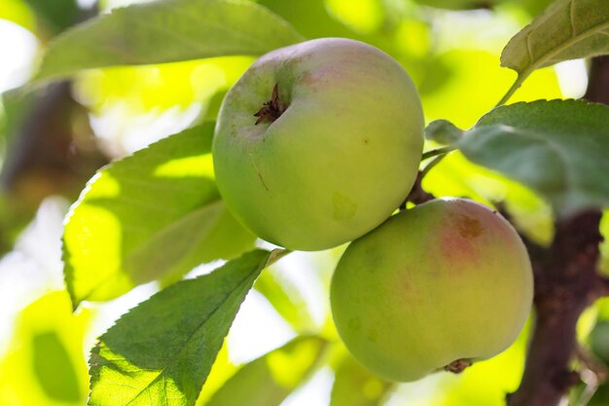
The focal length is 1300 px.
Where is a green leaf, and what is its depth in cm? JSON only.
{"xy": [149, 219], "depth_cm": 47.5}
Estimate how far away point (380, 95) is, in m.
0.393
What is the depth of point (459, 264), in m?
0.407
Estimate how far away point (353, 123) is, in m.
0.385
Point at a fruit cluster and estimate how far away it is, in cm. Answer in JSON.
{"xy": [350, 187], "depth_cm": 38.7}
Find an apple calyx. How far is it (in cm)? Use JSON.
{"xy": [270, 108], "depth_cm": 40.9}
